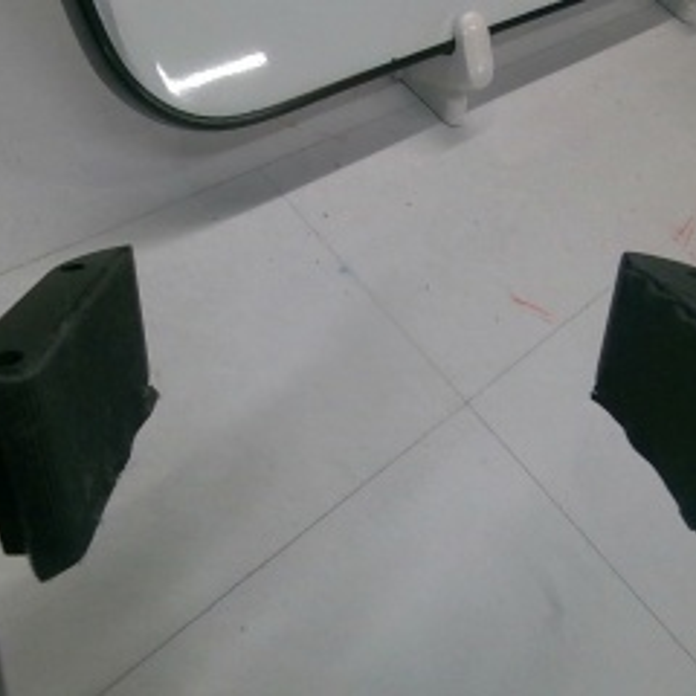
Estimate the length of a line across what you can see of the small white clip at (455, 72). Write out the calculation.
Physical span ≈ 2.9 cm
Edge pixels: (425, 103), (489, 40)
Span in the image = √((489 − 425)² + (103 − 40)²) = 90 px
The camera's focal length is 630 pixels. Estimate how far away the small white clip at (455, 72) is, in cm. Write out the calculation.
Distance = focal length × physical span ÷ span in the image = 630 × 2.9 ÷ 90 = 20.3 cm
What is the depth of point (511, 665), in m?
0.13
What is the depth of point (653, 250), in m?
0.21
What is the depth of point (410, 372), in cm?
16.6
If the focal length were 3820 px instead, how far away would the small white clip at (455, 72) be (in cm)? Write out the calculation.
Distance = focal length × physical span ÷ span in the image = 3820 × 2.9 ÷ 90 = 123.1 cm
